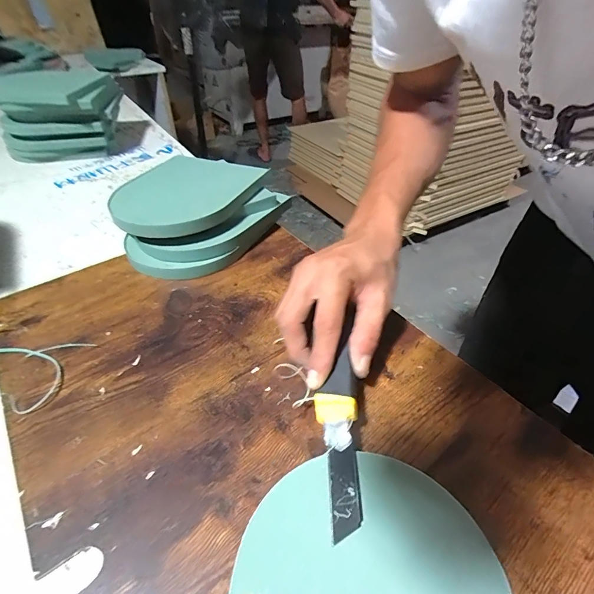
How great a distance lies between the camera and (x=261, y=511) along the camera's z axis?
0.213 m

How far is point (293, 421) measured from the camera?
27.0 cm

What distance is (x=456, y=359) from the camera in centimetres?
31.3

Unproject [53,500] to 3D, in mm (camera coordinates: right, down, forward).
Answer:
(-156, 130, 230)

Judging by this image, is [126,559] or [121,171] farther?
[121,171]

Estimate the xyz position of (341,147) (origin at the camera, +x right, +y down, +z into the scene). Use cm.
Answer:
(24.0, -80.5, 193.7)

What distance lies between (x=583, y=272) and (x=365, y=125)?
5.067ft

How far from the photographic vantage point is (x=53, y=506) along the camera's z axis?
0.745 ft

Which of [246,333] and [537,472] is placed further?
[246,333]

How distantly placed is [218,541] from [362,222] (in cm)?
26.7

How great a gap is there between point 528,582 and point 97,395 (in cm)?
31.0

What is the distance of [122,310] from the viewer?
0.354 meters

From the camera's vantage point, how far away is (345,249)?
28.4cm

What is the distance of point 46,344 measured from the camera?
32.3 centimetres

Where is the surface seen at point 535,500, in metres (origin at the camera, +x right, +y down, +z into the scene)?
(0.153, 0.131, 0.231)

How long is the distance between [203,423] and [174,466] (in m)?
0.034

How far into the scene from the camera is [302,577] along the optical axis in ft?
0.626

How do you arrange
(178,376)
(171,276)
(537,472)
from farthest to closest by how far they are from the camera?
(171,276)
(178,376)
(537,472)

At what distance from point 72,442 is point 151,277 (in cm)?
18.2

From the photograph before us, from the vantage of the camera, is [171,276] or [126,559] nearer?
[126,559]

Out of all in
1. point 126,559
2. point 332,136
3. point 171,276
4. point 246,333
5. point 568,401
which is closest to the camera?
point 126,559

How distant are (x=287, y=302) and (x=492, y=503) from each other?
0.633ft

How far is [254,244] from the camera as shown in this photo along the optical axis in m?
0.435
